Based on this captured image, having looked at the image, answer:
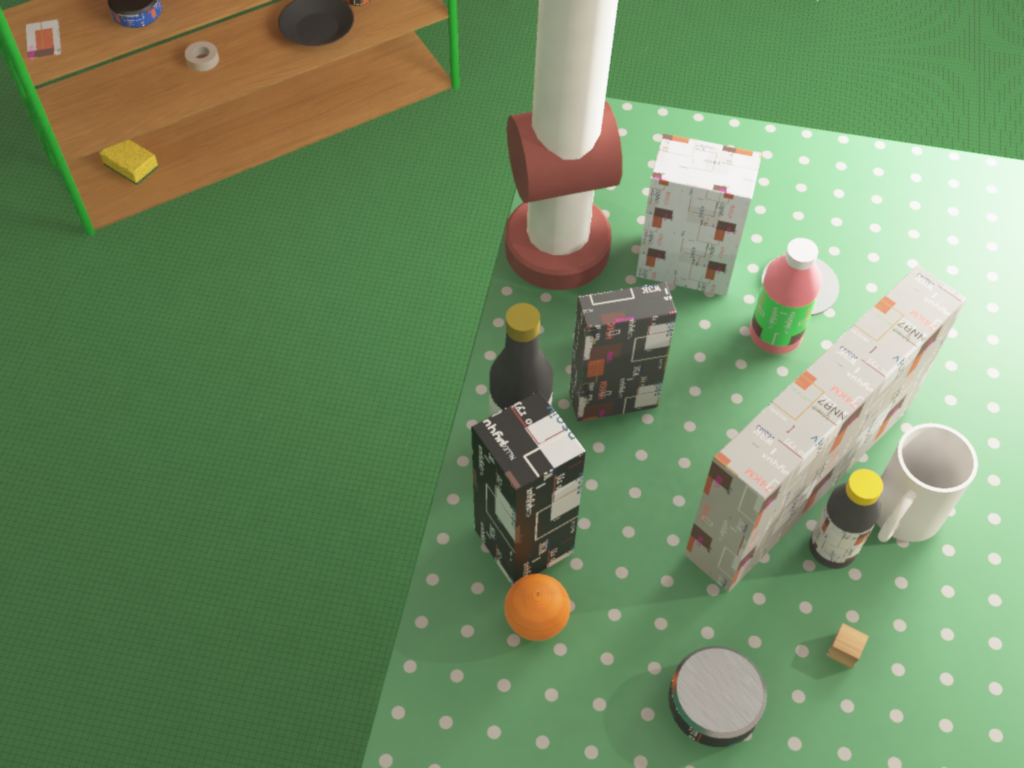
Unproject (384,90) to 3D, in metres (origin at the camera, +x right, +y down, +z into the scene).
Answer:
(-0.262, -0.604, 2.562)

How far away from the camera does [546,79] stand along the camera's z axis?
3.811ft

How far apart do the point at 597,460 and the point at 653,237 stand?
25.4cm

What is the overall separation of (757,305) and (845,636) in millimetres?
365

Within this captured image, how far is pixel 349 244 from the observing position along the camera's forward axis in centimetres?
234.8

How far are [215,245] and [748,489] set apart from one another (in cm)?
154.3

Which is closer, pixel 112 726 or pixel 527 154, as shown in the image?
pixel 527 154

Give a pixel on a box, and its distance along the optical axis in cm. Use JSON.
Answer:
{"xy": [696, 213], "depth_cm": 129.3}

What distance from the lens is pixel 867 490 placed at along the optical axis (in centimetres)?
111.3

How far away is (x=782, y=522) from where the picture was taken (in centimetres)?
117.5

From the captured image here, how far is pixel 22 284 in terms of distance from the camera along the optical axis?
90.16 inches

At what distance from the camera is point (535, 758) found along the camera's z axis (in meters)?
1.111

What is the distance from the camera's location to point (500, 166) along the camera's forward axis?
2.459 metres

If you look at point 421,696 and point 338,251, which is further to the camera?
point 338,251

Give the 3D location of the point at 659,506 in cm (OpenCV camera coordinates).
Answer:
(14.8, 12.3, 124.9)

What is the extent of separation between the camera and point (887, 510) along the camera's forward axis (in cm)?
121.1

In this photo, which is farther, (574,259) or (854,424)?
(574,259)

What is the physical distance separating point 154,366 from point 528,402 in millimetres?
1291
